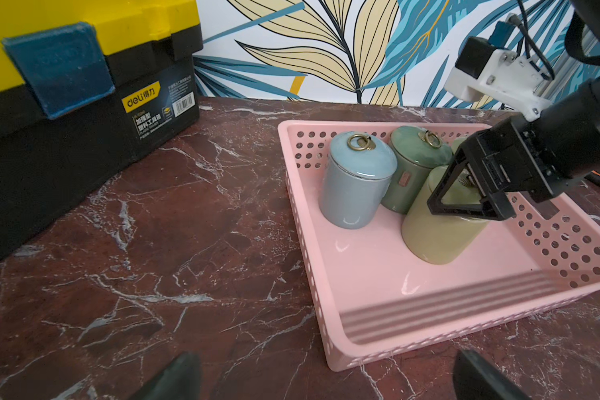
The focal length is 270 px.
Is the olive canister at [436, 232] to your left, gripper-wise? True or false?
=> false
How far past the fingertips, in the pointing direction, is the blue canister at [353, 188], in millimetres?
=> 209 millimetres or so.
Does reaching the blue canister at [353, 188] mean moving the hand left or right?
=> Easy: right.
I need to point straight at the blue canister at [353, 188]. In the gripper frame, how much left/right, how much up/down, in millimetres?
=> Go 30 millimetres right and 25 millimetres down.
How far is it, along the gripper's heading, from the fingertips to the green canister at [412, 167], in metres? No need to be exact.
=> Around 0.25 metres forward.
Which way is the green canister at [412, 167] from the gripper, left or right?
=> Right.
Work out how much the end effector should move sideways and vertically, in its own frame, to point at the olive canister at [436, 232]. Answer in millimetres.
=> Go 125 millimetres right and 70 millimetres down.
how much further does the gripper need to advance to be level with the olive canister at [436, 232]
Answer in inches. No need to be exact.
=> Looks like 8 inches.
